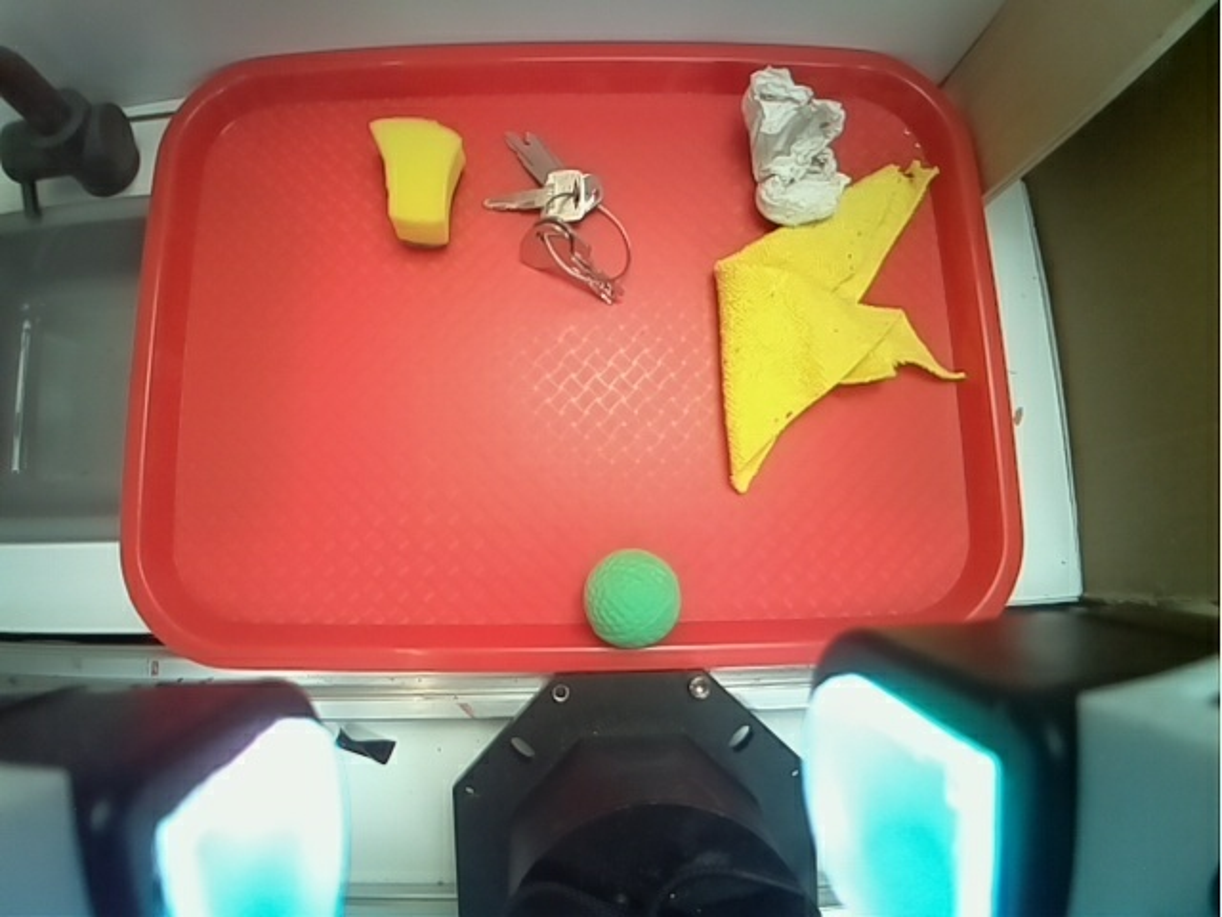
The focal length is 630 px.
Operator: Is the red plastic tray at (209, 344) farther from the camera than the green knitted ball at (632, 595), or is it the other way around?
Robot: The red plastic tray
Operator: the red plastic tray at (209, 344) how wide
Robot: Roughly 41 cm
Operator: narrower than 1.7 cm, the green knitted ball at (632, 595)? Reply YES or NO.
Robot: NO
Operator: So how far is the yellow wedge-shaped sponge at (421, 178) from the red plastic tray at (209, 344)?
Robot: Roughly 13 cm
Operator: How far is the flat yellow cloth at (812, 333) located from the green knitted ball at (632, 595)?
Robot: Roughly 14 cm
